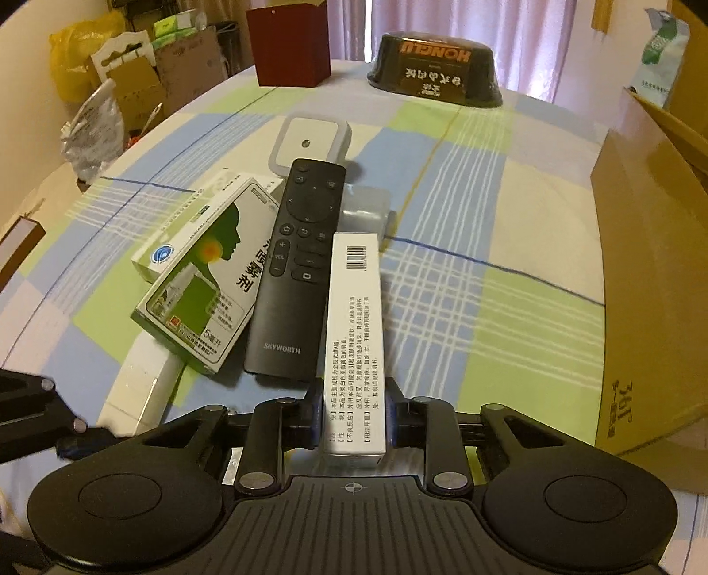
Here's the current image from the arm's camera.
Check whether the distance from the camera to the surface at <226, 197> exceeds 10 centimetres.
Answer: yes
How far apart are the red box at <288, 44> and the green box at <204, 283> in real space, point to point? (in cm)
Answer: 42.9 centimetres
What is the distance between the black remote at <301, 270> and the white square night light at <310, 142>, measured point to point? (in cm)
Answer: 13.7 centimetres
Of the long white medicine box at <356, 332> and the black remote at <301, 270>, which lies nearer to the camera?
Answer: the long white medicine box
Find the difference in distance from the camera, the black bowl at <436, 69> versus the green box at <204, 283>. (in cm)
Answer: 20.0 centimetres
